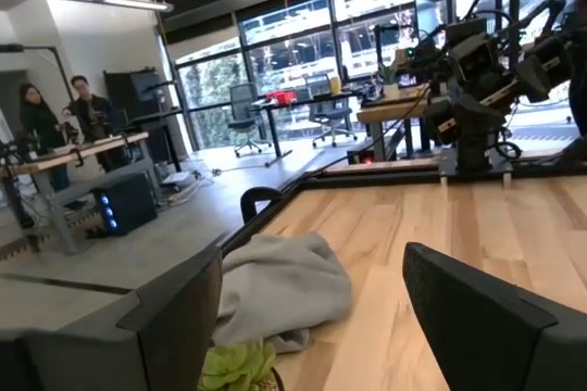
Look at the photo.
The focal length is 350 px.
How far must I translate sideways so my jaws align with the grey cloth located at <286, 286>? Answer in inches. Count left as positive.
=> +0.1
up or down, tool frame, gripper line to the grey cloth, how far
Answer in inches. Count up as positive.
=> -6.4
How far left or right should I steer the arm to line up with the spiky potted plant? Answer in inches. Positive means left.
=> +1.5
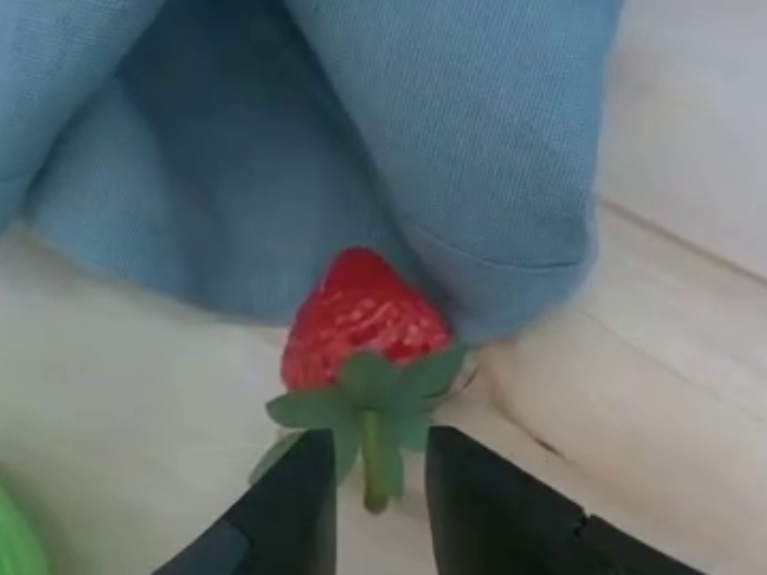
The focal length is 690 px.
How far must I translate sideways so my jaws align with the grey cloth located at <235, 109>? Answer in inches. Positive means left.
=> +1.1
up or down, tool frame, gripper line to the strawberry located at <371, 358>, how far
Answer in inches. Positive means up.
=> +0.4
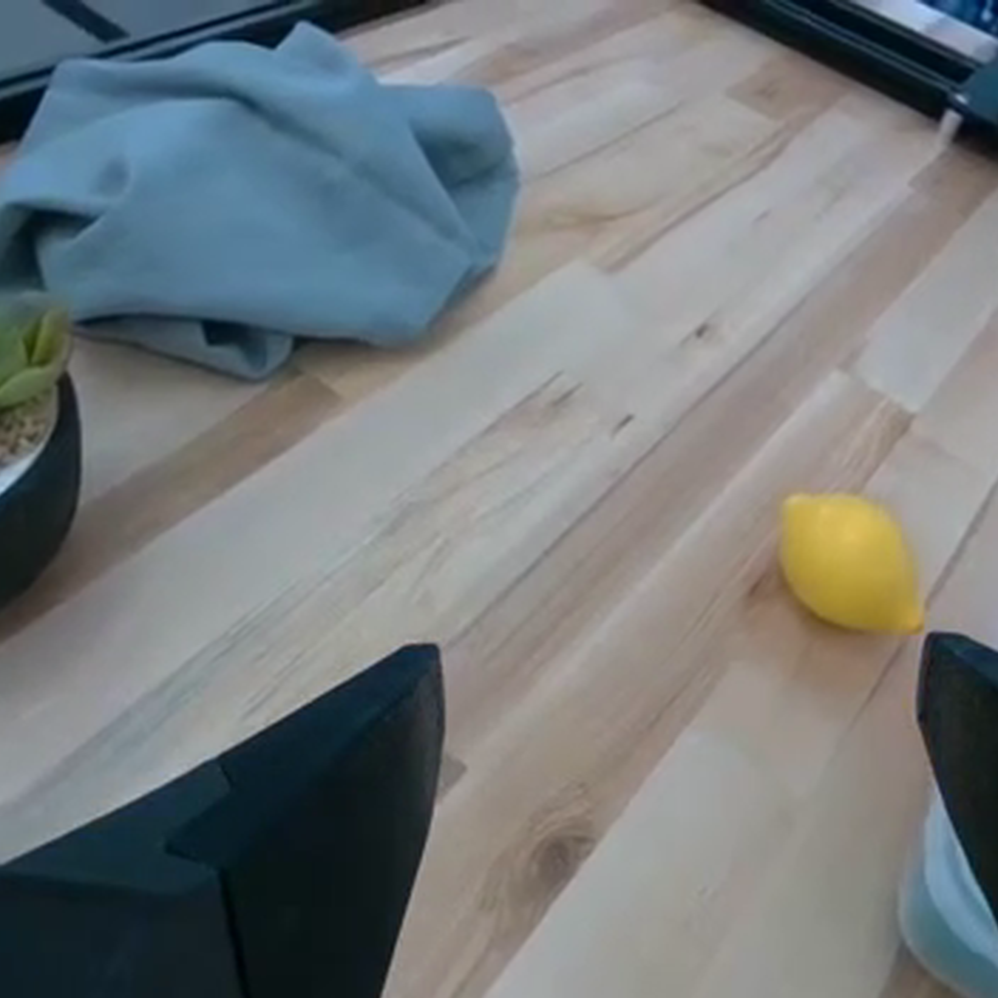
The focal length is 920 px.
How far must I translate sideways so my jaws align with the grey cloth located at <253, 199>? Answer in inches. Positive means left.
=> +5.5
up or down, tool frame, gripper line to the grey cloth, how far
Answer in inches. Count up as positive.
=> +2.0
